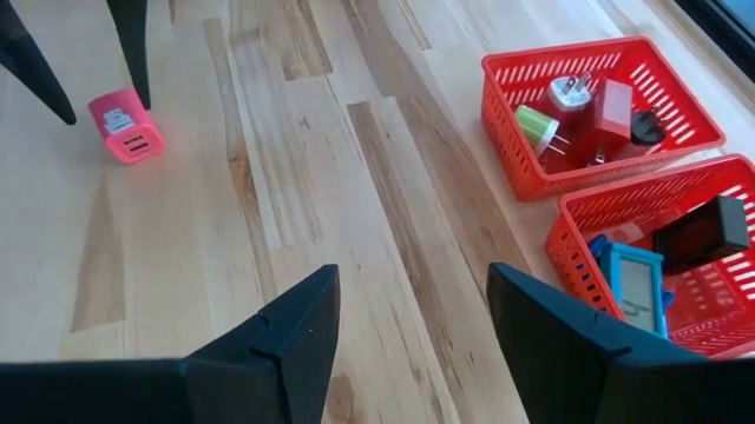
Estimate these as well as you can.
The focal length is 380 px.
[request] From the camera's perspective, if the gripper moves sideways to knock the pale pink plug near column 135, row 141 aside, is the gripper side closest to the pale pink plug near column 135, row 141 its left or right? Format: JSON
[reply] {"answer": "left"}
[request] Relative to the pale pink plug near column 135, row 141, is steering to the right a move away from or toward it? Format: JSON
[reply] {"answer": "away from"}
